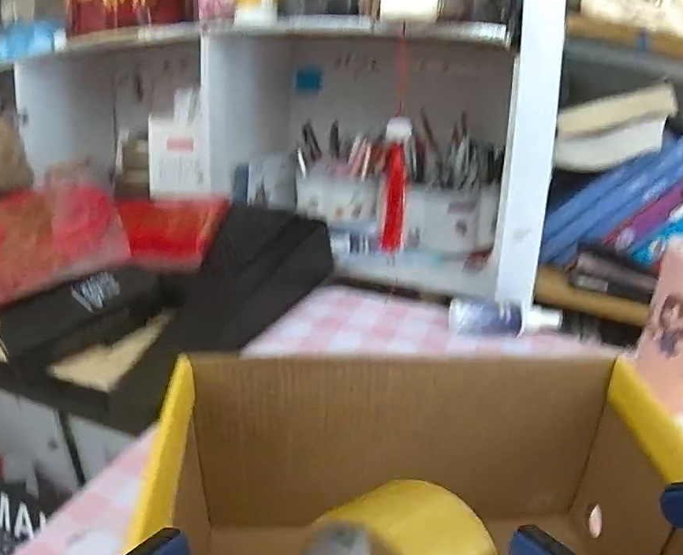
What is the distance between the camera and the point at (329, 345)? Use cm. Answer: Somewhere near 54 cm.
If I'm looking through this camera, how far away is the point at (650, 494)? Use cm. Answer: That's 25 cm.
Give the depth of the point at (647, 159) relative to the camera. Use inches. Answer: About 23 in.
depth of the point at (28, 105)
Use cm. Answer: 87 cm from the camera.
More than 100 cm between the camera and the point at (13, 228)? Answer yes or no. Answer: No
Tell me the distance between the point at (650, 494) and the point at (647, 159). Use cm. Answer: I'd say 45 cm.
